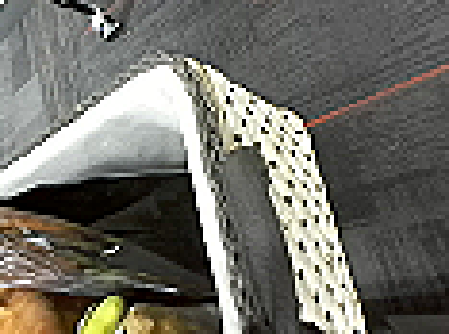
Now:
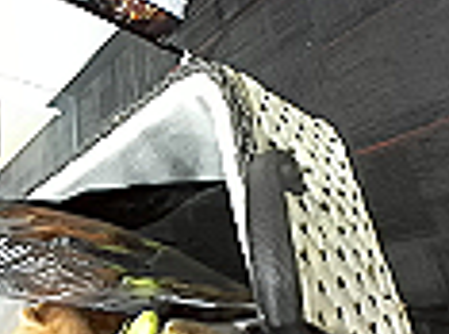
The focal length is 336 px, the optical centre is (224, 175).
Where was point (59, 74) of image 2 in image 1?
out of view
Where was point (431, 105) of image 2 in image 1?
[372, 74]
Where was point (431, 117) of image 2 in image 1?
[372, 88]
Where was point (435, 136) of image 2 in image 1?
[377, 110]
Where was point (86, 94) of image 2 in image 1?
out of view
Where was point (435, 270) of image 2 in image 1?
[375, 262]
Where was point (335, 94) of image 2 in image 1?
[267, 60]
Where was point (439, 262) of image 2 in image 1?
[379, 254]
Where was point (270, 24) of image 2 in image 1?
out of view
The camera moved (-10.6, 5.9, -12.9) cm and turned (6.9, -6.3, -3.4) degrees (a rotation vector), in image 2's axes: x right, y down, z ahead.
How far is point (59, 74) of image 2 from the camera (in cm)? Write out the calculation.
Same point in image 1: out of view, so can't triangulate
Estimated depth ≈ 186.8 cm
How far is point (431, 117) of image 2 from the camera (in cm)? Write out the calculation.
Same point in image 1: (372, 88)
Lens distortion: small
With the camera's turn undone = (372, 88) rotated by (-6.9, 6.3, 3.4) degrees = (419, 137)
Shift in y = 137 − 117 = 20 px
Pixels from centre = 137 − 175 = -38 px
Depth = (focal length × move down − pixels from centre × move ahead) / shift = (336 × 5.9 − (-38) × (-12.9)) / 20 = (1982.4 − 490.2) / 20 = 1492.2 / 20 = 74.6 cm
